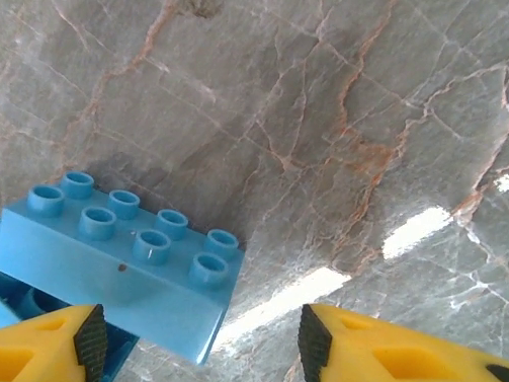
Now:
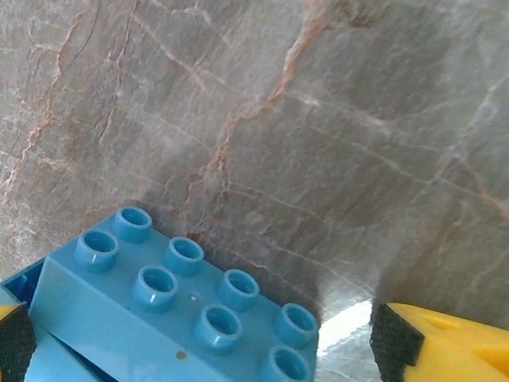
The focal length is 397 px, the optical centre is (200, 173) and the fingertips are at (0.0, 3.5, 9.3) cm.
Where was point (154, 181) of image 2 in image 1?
[40, 119]
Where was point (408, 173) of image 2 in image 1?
[225, 131]
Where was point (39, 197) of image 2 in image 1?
out of view
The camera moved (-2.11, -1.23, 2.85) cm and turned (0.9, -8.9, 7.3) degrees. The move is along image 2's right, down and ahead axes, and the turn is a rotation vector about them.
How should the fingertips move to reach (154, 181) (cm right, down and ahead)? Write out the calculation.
Same point in image 1: (40, 119)
Lens distortion: small
Without the rotation = (40, 119) rotated by (-0.9, 8.9, -7.3) degrees = (103, 144)
Parallax in x = 103 - 154 = -51 px
Pixels from centre = 103 - 200 = -97 px
Depth = (focal length * move right - pixels from centre * move ahead) / parallax = (397 * (-2.11) - (-97) * 2.85) / (-51) = (-837.67 - (-276.45)) / (-51) = -561.22 / (-51) = 11.0 cm
Right of the camera = (x - centre x) * depth / focal length = (154 - 200) * 11.0 / 397 = -1.3 cm
Down from the camera = (y - centre y) * depth / focal length = (181 - 173) * 11.0 / 397 = 0.2 cm
From the fingertips = (right, down, depth) - fingertips = (-1.3, 0.2, 11.0) - (0.0, 3.5, 9.3) = (-1.3, -3.3, 1.7) cm
Between the fingers? no
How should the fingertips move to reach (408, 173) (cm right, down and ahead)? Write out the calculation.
Same point in image 1: (225, 131)
Lens distortion: small
Without the rotation = (225, 131) rotated by (-0.9, 8.9, -7.3) degrees = (282, 130)
Parallax in x = 282 - 408 = -126 px
Pixels from centre = 282 - 200 = 82 px
Depth = (focal length * move right - pixels from centre * move ahead) / parallax = (397 * (-2.11) - 82 * 2.85) / (-126) = (-837.67 - 233.7) / (-126) = -1071.37 / (-126) = 8.5 cm
Right of the camera = (x - centre x) * depth / focal length = (408 - 200) * 8.5 / 397 = 4.5 cm
Down from the camera = (y - centre y) * depth / focal length = (173 - 173) * 8.5 / 397 = 0.0 cm
From the fingertips = (right, down, depth) - fingertips = (4.5, 0.0, 8.5) - (0.0, 3.5, 9.3) = (4.5, -3.5, -0.8) cm
Between the fingers? no
